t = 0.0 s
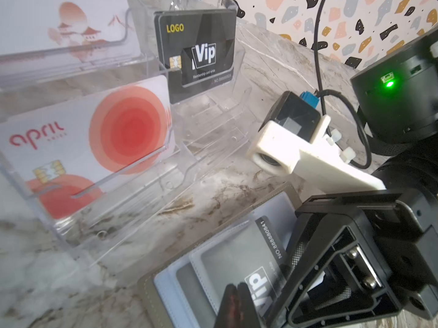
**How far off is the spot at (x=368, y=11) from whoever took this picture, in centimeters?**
That's 47.8 centimetres.

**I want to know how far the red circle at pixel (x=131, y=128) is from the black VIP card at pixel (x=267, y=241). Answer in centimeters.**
Best guess: 11.6 centimetres.

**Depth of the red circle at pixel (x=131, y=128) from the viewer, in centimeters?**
13.4 centimetres from the camera.

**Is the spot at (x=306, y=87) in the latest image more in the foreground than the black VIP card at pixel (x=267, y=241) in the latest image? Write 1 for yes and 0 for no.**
0

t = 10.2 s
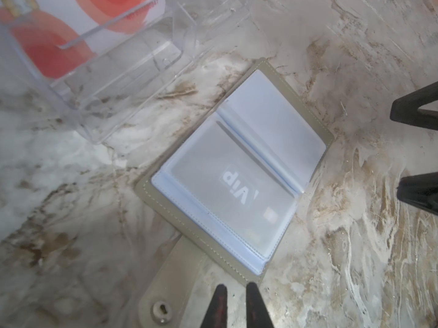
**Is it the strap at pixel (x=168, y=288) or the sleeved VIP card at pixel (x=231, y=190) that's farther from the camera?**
The sleeved VIP card is the more distant one.

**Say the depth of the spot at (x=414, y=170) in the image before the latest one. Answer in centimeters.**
The spot at (x=414, y=170) in the image before the latest one sits about 13.6 centimetres away.

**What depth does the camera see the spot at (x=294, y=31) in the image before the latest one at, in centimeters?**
The spot at (x=294, y=31) in the image before the latest one sits about 48.4 centimetres away.

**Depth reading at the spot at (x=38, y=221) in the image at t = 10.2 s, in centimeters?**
Estimated at 11.4 centimetres.

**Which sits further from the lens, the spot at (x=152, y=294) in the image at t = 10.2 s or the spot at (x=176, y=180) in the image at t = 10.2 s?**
The spot at (x=176, y=180) in the image at t = 10.2 s, I'd say.

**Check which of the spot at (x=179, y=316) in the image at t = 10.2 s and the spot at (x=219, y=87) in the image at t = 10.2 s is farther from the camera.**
The spot at (x=219, y=87) in the image at t = 10.2 s.

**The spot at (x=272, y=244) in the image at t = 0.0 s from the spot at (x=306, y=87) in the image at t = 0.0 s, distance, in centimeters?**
I'd say 34.7 centimetres.

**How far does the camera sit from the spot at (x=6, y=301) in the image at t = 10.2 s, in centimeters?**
Depth: 10.1 centimetres.

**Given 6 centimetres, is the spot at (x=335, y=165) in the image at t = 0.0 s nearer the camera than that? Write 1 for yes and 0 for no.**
0

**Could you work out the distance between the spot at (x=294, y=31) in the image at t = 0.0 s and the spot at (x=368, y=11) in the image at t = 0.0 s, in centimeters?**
18.1 centimetres or so.

